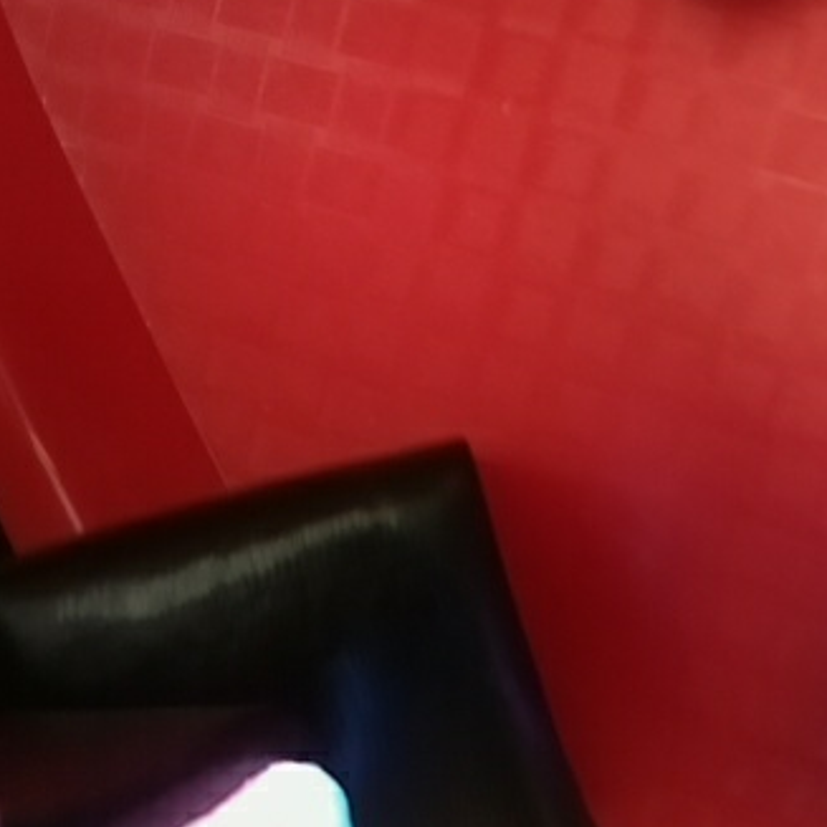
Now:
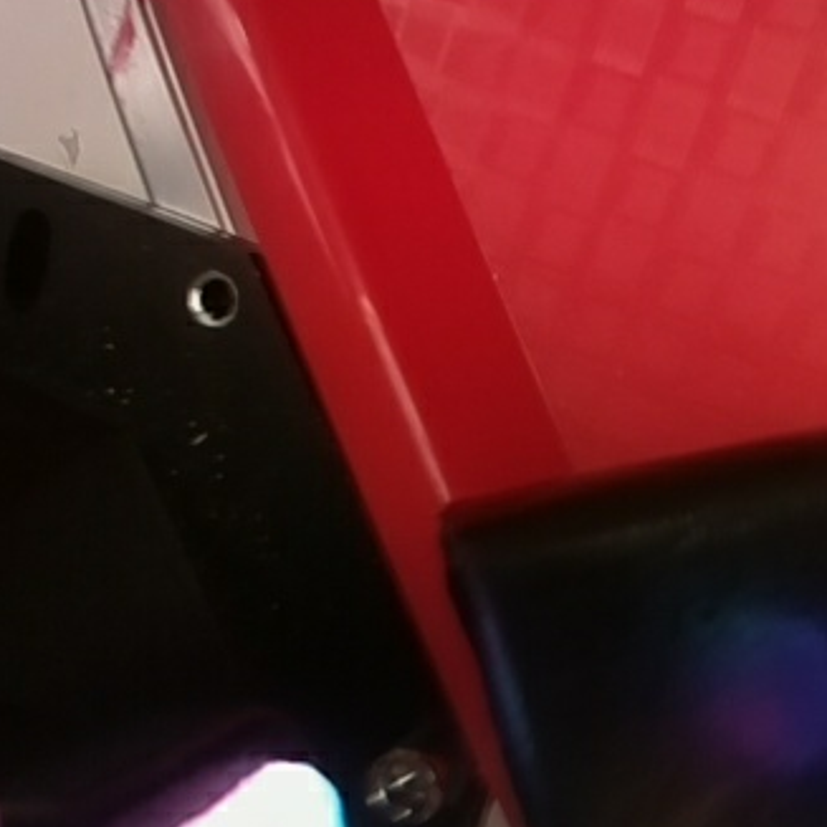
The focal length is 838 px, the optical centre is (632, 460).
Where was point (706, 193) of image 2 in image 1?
[317, 228]
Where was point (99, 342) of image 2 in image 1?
out of view
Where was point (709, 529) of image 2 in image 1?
[230, 563]
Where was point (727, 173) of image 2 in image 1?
[332, 207]
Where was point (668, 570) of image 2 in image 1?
[193, 604]
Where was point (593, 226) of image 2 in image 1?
[221, 267]
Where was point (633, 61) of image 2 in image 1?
[241, 106]
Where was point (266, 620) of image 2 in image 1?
out of view
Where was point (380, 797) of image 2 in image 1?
out of view
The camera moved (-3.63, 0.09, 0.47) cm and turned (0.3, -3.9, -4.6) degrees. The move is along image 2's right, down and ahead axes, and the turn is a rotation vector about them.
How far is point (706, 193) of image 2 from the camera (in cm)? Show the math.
Same point in image 1: (317, 228)
Lens distortion: small
Corrected for the turn = (317, 228) rotated by (-0.3, 3.9, 4.6) degrees = (400, 216)
Disparity in x = 400 − 706 = -306 px
Pixels from centre = 400 − 632 = -232 px
Depth = (focal length × move right − pixels from centre × move ahead) / disparity = (838 × (-3.63) − (-232) × 0.47) / (-306) = (-3041.94 − (-109.04)) / (-306) = -2932.9 / (-306) = 9.6 cm
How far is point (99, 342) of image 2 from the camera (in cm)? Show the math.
Same point in image 1: out of view, so can't triangulate
Depth by eye ≈ 10.1 cm
